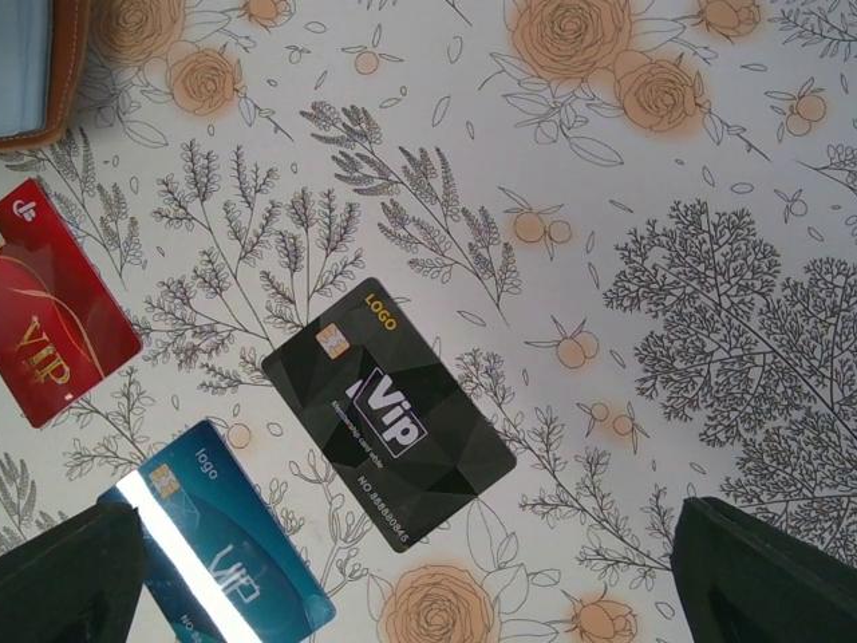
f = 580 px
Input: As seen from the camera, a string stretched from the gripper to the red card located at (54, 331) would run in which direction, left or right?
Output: left
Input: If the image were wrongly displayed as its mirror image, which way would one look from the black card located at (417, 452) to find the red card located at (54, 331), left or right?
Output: right
